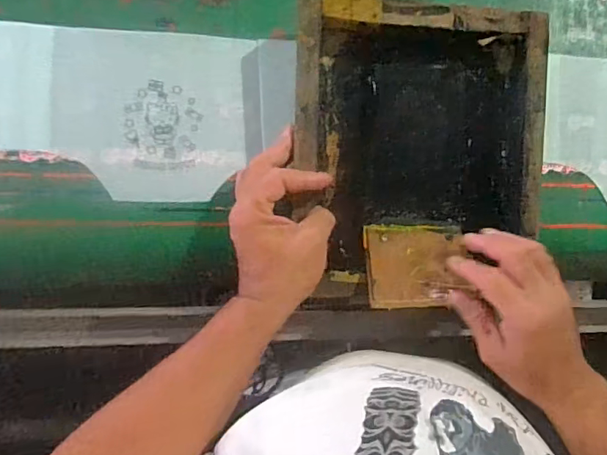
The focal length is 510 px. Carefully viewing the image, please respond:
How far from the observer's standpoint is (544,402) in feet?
1.34

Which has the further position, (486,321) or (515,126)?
(515,126)

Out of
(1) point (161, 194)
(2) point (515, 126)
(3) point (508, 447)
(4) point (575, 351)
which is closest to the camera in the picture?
(3) point (508, 447)

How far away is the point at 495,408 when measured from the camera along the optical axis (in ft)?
1.25

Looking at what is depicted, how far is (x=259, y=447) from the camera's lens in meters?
0.36

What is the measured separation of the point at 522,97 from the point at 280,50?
10.11 inches

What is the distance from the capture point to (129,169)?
0.56m

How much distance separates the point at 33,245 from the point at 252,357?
0.26 m

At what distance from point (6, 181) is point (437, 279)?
42.7 cm

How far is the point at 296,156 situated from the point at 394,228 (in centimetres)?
12.0

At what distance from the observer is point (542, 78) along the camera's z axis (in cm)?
48.7

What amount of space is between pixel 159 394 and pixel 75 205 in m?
0.23

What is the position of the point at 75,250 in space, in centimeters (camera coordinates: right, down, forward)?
(-22.2, 2.5, 56.7)

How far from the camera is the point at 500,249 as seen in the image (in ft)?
1.42

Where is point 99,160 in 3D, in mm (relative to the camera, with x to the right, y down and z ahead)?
(-197, -66, 562)

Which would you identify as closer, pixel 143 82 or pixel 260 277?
pixel 260 277

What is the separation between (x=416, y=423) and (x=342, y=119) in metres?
0.32

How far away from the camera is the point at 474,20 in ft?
1.61

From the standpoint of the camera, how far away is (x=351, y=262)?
529mm

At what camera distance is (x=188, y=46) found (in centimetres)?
56.4

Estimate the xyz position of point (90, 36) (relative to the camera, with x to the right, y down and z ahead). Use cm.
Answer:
(-20.3, -18.8, 56.4)

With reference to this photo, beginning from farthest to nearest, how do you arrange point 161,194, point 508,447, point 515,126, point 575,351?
point 161,194 → point 515,126 → point 575,351 → point 508,447

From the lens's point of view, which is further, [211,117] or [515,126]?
[211,117]
